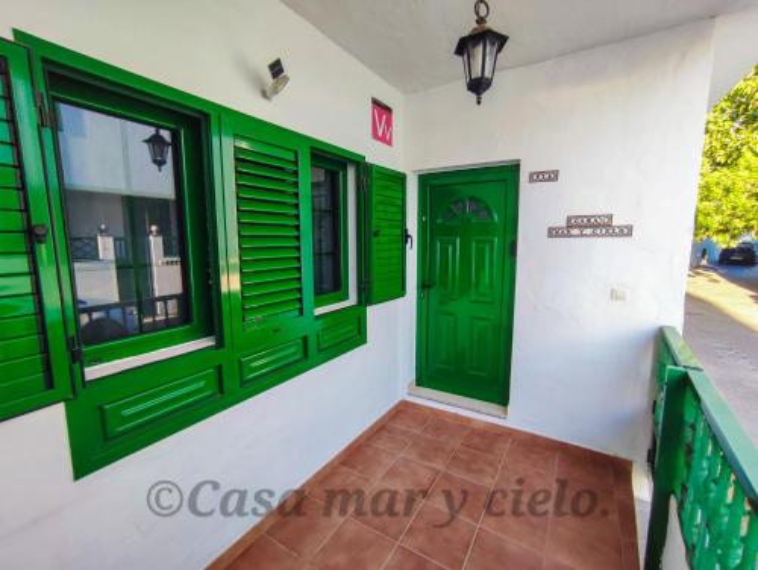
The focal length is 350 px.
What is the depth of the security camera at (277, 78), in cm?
168.3
